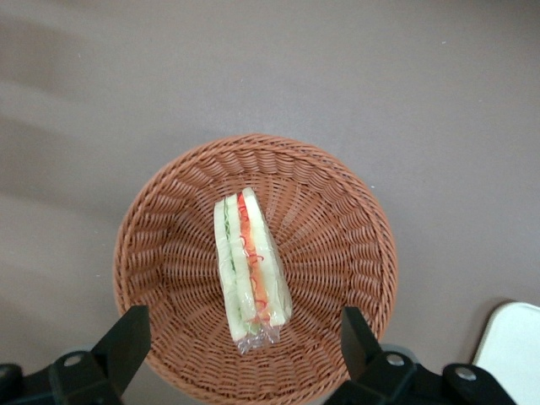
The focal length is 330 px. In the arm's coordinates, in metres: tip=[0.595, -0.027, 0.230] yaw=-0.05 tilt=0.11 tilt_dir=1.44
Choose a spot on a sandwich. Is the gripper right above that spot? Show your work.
Sandwich: at (250, 266)
Spot straight below the gripper: (256, 256)
Offset right in the image ≈ -0.006 m
Offset up in the image ≈ -0.008 m
Image right, in the arm's axes = (cos(yaw), sin(yaw)) = (cos(-0.05), sin(-0.05)) = (0.999, -0.050)
Image up, in the arm's axes = (-sin(yaw), cos(yaw)) = (0.050, 0.999)
Move = offset right · image right + offset up · image up = -0.006 · (0.999, -0.050) + (-0.008) · (0.050, 0.999) = (-0.006, -0.008) m
Target = tip + move = (0.595, -0.027) + (-0.006, -0.008) = (0.589, -0.035) m
Length of the move = √((-0.006)² + (-0.008)²) = 0.010 m
Lined up (within 0.02 m)? 0.010 < 0.02, so yes
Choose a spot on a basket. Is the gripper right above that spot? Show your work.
Basket: at (337, 228)
Spot straight below the gripper: (256, 256)
Offset right in the image ≈ 0.090 m
Offset up in the image ≈ 0.014 m
Image right, in the arm's axes = (cos(yaw), sin(yaw)) = (cos(-0.05), sin(-0.05)) = (0.999, -0.050)
Image up, in the arm's axes = (-sin(yaw), cos(yaw)) = (0.050, 0.999)
Move = offset right · image right + offset up · image up = 0.090 · (0.999, -0.050) + 0.014 · (0.050, 0.999) = (0.091, 0.009) m
Target = tip + move = (0.595, -0.027) + (0.091, 0.009) = (0.686, -0.018) m
Length of the move = √(0.091² + 0.009²) = 0.091 m
Lined up (within 0.02 m)? 0.091 ≥ 0.02, so no
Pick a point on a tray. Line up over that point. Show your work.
Tray: at (515, 346)
Spot straight below the gripper: (256, 256)
Offset right in the image ≈ 0.314 m
Offset up in the image ≈ -0.137 m
Image right, in the arm's axes = (cos(yaw), sin(yaw)) = (cos(-0.05), sin(-0.05)) = (0.999, -0.050)
Image up, in the arm's axes = (-sin(yaw), cos(yaw)) = (0.050, 0.999)
Move = offset right · image right + offset up · image up = 0.314 · (0.999, -0.050) + (-0.137) · (0.050, 0.999) = (0.307, -0.153) m
Target = tip + move = (0.595, -0.027) + (0.307, -0.153) = (0.902, -0.180) m
Length of the move = √(0.307² + (-0.153)²) = 0.343 m
Lined up already (within 0.02 m)? 0.343 ≥ 0.02, so no
